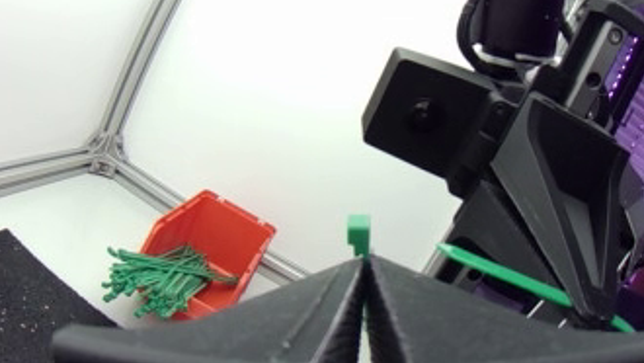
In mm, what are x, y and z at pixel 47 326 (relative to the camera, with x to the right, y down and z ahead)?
(-318, 171, 421)

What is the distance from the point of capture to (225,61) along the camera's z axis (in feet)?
2.671

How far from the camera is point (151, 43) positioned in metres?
0.806

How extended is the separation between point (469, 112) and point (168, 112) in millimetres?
772

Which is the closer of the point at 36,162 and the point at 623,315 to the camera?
the point at 36,162

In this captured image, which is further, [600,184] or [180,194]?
[180,194]

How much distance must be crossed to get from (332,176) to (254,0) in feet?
1.200

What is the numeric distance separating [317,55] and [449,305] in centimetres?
76.3

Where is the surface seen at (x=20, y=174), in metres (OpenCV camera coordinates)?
(-0.501, -0.002, 0.611)

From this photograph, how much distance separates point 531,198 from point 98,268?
0.620 metres

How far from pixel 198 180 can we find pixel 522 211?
0.801 metres

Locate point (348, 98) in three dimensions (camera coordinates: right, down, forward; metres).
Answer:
(0.047, -0.151, 0.794)

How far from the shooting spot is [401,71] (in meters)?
0.182

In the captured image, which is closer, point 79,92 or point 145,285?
point 145,285

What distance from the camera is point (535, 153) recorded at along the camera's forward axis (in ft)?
0.434

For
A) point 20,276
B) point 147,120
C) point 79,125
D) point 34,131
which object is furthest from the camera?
point 147,120

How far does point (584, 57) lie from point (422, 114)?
7.4 cm

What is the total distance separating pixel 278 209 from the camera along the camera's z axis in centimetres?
85.4

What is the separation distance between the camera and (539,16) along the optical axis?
0.202m

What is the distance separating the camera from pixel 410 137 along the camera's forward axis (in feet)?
0.632

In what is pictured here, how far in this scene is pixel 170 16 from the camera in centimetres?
80.8

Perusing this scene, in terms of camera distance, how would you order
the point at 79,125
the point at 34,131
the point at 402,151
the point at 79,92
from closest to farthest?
the point at 402,151 < the point at 34,131 < the point at 79,92 < the point at 79,125

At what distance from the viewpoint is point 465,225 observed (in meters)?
0.162
